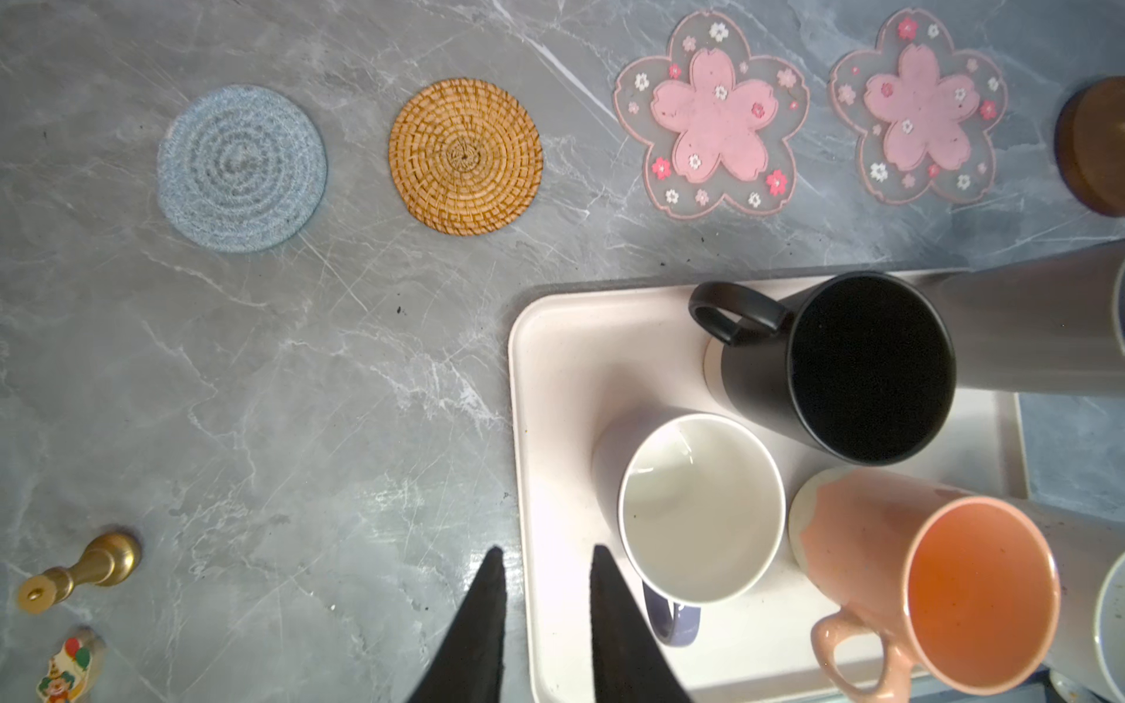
<question>Could you estimate how far the cream-beige rounded tray at pixel (x=603, y=352) is from the camera (cm)? No need to be exact. Say it as you would aloud.</question>
<answer>twenty-eight centimetres</answer>
<question>Jaw opening for the rattan coaster at pixel (x=466, y=152) (cm)? No need to be exact. Say it as you would aloud.</question>
<answer>eleven centimetres</answer>
<question>Tell me the distance from the viewpoint to the pink flower at pixel (x=716, y=125). Answer in cm. No need to be exact. Say it as you would aloud.</question>
<answer>thirty centimetres</answer>
